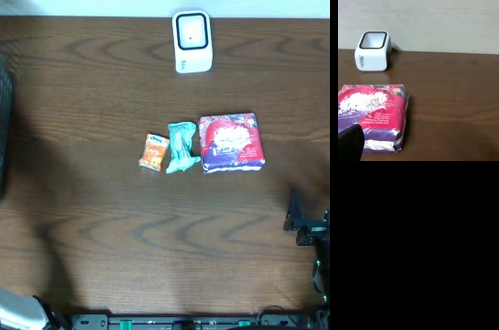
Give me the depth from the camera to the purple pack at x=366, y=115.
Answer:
25.8 cm
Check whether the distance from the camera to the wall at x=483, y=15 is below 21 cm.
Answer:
no
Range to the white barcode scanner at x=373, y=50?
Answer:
47.4 cm
